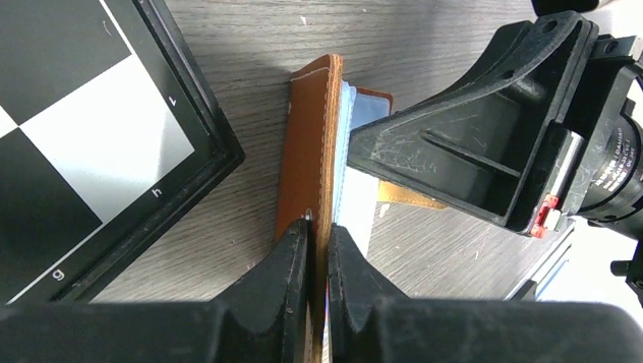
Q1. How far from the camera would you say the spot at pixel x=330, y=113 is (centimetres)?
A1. Somewhere near 12.5 cm.

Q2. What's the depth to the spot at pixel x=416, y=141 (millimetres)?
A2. It's 188 mm away.

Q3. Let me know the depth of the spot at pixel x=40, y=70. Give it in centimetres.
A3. Roughly 10.7 cm from the viewpoint.

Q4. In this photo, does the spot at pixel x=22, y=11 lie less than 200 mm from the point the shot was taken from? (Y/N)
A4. Y

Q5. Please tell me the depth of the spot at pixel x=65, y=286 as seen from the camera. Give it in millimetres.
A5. I'd say 124 mm.

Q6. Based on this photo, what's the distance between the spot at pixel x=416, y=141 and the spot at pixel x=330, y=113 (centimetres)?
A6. About 7.4 cm.

